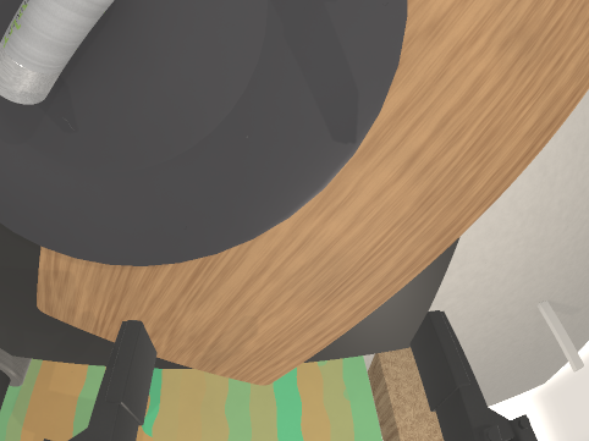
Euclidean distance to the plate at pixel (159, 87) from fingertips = 12.1 centimetres
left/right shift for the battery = Left by 8.4 centimetres
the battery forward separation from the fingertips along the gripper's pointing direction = 4.2 centimetres
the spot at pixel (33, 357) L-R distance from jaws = Left by 28.2 centimetres
